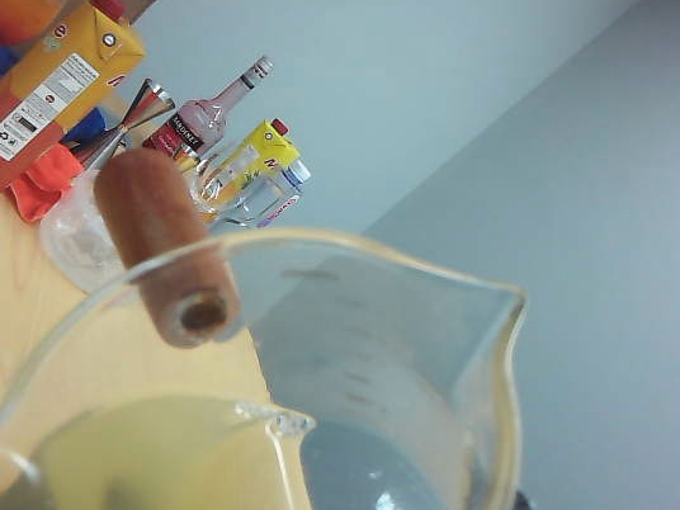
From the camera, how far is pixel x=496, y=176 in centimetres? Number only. 219
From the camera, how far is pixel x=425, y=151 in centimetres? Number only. 231
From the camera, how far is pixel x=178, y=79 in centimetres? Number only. 180
